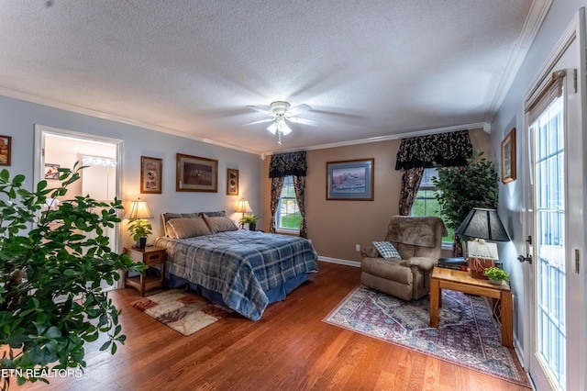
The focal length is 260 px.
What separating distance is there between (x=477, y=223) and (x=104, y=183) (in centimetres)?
568

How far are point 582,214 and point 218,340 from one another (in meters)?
2.63

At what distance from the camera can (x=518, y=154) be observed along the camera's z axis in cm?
215

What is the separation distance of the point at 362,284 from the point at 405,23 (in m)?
3.17

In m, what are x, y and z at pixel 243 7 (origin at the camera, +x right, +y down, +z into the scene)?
(-0.31, -1.16, 1.58)

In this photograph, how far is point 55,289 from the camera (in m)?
0.71

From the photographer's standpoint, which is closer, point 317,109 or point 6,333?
point 6,333

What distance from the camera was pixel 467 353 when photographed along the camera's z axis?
84.5 inches

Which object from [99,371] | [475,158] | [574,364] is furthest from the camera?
[475,158]

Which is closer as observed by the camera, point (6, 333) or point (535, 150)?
point (6, 333)

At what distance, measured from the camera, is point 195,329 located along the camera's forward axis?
8.27ft

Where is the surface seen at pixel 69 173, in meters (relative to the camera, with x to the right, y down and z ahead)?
(-0.71, -0.07, 0.81)

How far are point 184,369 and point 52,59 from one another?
276cm

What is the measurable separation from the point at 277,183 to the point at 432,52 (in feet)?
13.8

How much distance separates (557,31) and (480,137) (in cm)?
268

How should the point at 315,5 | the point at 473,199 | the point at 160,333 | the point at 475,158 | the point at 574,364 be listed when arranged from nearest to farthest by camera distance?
the point at 574,364 < the point at 315,5 < the point at 160,333 < the point at 473,199 < the point at 475,158

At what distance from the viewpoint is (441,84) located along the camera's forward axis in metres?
2.55

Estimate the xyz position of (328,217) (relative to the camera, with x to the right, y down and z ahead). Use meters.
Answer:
(0.71, 0.43, 5.16)

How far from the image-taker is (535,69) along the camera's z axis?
177cm

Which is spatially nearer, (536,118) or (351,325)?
(536,118)

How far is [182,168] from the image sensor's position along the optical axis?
4.48 m

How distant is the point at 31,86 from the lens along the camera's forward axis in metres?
2.69

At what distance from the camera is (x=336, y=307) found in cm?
306
